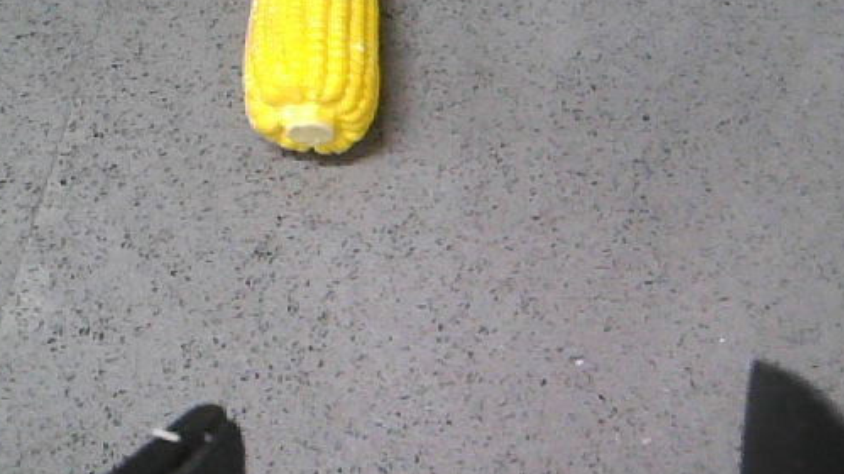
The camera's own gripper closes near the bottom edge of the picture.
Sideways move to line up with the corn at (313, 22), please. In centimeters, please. 6.8 to the left
